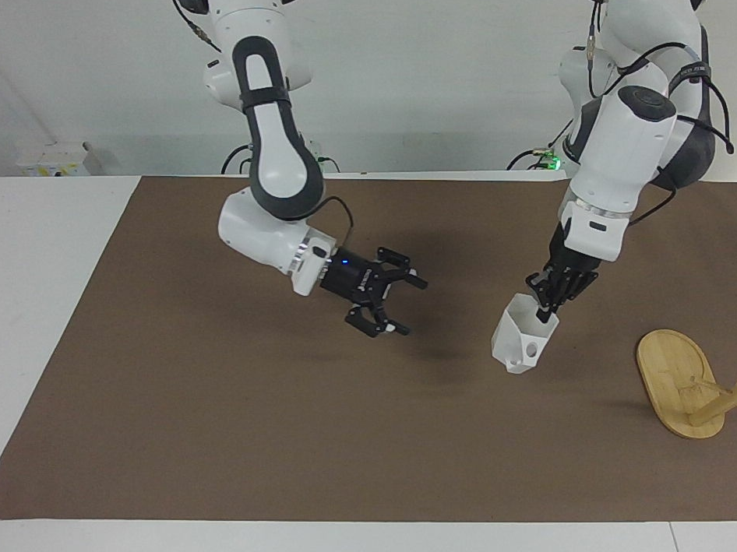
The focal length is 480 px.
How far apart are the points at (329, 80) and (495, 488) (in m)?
1.441
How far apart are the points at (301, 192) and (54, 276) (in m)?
0.761
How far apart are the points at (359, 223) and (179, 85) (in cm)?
103.4
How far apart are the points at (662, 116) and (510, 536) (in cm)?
65.6
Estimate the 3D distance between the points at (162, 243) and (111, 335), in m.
0.241
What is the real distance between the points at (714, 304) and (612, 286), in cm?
21.7
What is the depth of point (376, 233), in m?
1.140
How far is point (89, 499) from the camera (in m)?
0.789
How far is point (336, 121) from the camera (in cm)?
184.1
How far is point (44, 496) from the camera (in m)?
0.784
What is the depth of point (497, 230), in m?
1.143
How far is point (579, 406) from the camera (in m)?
0.898
